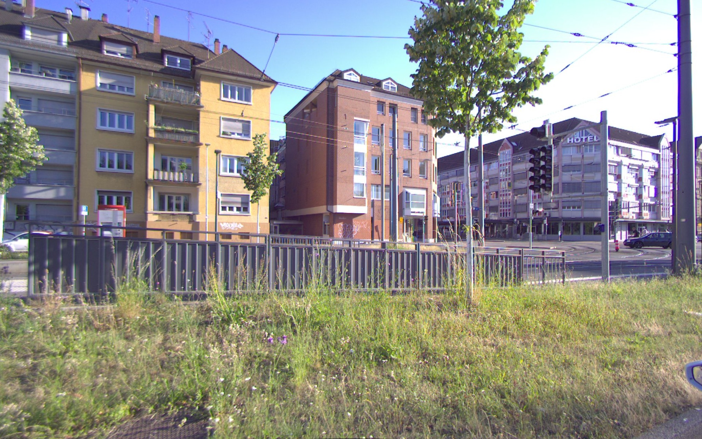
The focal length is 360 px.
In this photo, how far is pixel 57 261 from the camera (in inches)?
172

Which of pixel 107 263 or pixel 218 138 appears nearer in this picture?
pixel 107 263

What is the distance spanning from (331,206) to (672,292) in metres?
32.5

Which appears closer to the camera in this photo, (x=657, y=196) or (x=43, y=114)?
(x=43, y=114)

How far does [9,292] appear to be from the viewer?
4.71 m

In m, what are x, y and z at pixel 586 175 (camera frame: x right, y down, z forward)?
(39.42, -7.65, 60.98)

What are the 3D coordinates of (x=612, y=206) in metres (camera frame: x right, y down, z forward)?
(41.06, -2.36, 57.13)

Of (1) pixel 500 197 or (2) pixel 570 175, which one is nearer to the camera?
(2) pixel 570 175

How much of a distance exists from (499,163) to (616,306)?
7407cm

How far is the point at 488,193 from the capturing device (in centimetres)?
7843

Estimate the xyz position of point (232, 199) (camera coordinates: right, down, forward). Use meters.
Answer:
(-11.06, -1.96, 32.85)

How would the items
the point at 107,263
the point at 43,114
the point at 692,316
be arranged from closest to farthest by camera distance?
the point at 107,263 → the point at 692,316 → the point at 43,114

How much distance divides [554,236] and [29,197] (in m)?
70.7

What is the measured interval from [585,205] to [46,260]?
7110cm

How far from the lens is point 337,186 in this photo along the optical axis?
38112 millimetres

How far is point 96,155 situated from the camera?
30.3 metres

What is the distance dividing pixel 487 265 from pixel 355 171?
3408 centimetres

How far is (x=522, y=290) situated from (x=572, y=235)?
2563 inches

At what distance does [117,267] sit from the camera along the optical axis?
15.1 ft

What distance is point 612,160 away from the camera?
203 ft

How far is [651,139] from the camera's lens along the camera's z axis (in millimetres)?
69135

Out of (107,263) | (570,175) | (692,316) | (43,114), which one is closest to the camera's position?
(107,263)

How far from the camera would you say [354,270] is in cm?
625
